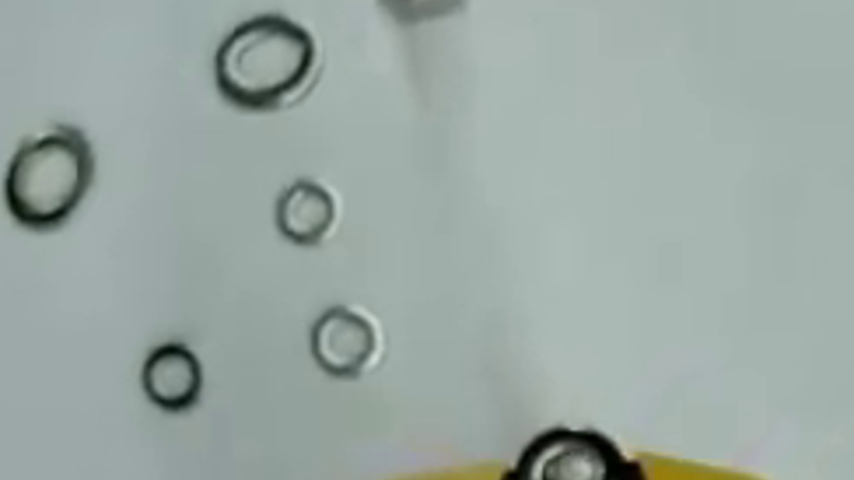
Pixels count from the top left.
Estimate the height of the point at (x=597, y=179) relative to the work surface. about 0.000 meters
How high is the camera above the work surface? about 0.192 meters
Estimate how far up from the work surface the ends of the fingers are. about 0.053 meters
